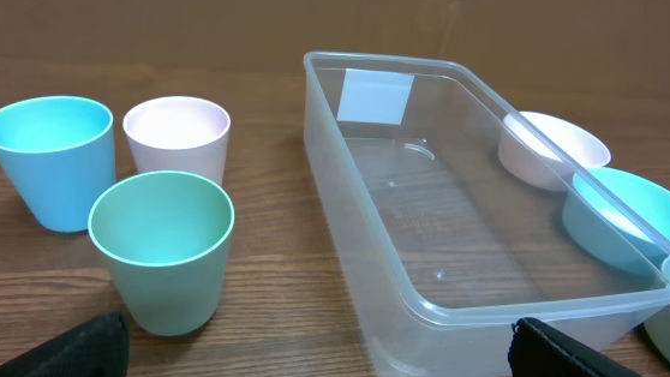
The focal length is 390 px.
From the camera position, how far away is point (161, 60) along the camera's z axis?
55.0cm

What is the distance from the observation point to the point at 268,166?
406 millimetres

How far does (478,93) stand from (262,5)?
317mm

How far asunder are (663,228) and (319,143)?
1.175ft

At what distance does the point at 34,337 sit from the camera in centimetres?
22.8

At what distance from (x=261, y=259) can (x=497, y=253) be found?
0.213 m

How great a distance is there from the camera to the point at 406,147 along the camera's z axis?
0.480 metres

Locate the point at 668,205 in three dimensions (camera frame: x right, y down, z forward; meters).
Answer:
(0.333, 0.018, 0.396)

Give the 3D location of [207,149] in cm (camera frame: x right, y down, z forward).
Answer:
(-9.2, -2.8, 27.8)

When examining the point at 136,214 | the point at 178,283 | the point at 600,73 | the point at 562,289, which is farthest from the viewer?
the point at 600,73

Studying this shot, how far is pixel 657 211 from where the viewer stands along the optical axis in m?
0.405

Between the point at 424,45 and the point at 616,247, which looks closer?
the point at 616,247

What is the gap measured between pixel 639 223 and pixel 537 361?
0.230 meters

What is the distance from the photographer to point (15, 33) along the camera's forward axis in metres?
0.488

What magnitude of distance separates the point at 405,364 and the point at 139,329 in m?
0.167

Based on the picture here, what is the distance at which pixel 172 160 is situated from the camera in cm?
26.7

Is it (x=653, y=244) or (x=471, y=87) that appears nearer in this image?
(x=653, y=244)

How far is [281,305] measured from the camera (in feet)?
0.909

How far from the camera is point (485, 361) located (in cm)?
22.9

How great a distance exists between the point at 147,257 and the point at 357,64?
0.281 metres

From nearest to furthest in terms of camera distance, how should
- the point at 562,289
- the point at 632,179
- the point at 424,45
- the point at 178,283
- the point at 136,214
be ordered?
the point at 178,283 → the point at 136,214 → the point at 562,289 → the point at 632,179 → the point at 424,45

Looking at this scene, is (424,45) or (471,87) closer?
(471,87)

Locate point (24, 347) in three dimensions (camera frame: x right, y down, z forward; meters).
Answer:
(-0.185, 0.095, 0.223)
